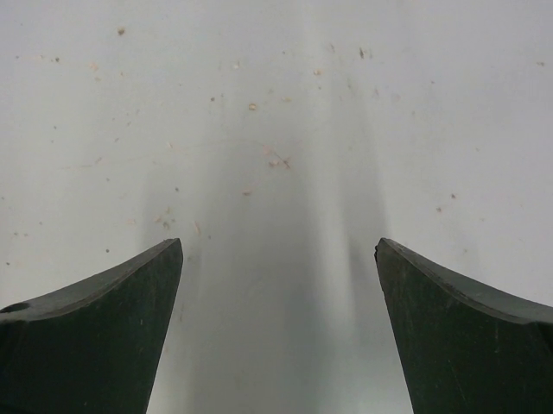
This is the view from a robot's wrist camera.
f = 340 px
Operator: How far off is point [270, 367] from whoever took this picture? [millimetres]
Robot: ~192 millimetres
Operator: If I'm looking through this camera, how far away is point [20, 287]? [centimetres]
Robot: ~22.8 centimetres
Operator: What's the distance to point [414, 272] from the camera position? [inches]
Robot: ~4.3 inches
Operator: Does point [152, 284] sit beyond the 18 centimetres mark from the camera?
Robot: Nope
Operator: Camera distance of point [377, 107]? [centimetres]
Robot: ~25.4 centimetres
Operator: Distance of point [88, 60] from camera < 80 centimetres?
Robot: Yep
